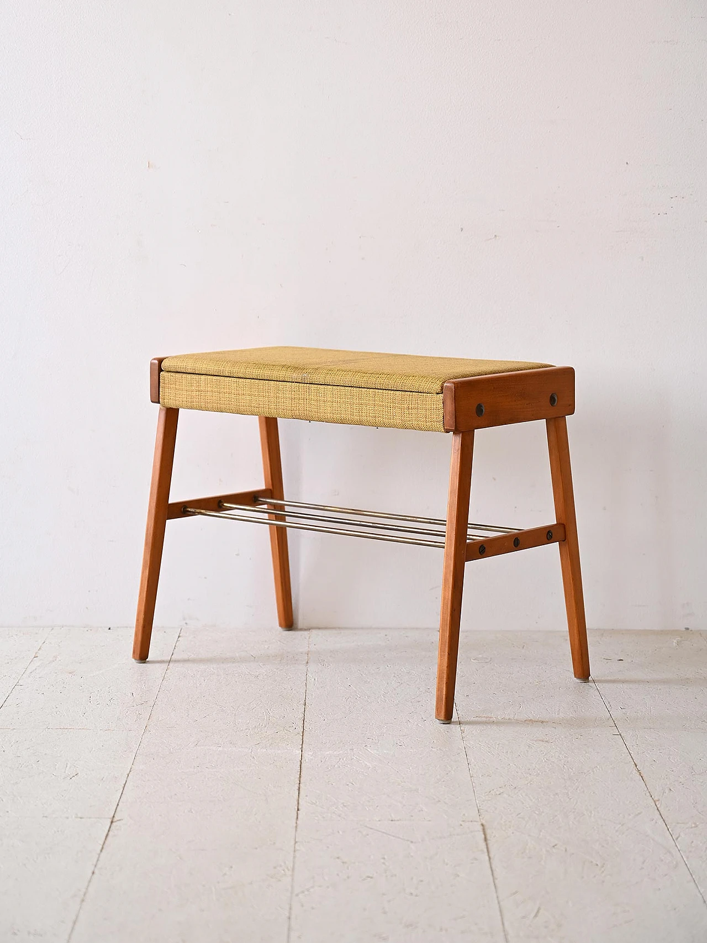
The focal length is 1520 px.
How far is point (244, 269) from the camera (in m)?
2.306
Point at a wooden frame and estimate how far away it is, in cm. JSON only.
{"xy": [457, 546], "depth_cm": 192.4}
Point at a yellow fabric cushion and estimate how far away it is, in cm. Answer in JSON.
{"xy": [321, 384], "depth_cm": 194.3}
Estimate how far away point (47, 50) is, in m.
2.259
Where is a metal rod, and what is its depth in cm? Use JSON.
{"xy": [385, 514], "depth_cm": 217.9}
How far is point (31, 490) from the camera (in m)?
2.361
